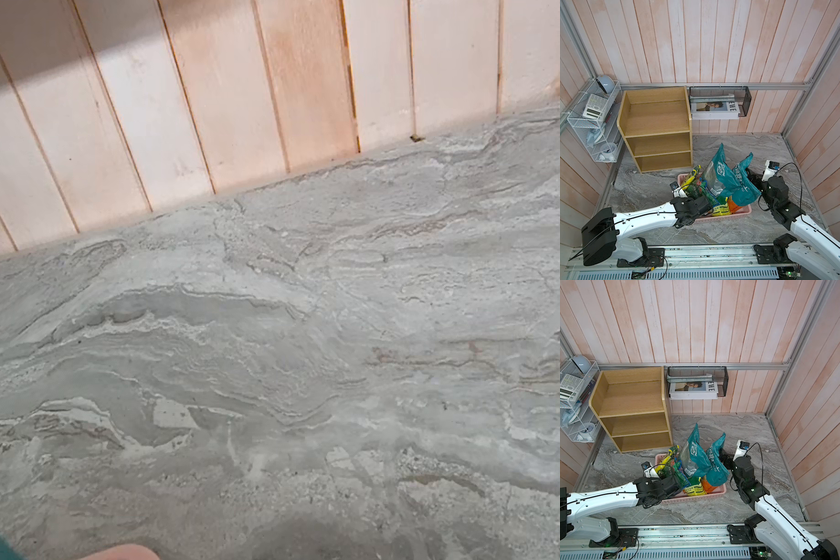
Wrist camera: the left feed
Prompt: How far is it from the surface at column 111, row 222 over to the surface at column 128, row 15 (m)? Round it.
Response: 0.17

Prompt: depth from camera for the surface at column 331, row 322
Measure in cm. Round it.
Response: 42

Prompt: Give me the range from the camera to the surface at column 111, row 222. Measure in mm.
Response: 561

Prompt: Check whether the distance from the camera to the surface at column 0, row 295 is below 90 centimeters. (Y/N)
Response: Y

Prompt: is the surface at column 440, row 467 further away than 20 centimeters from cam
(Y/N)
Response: Y

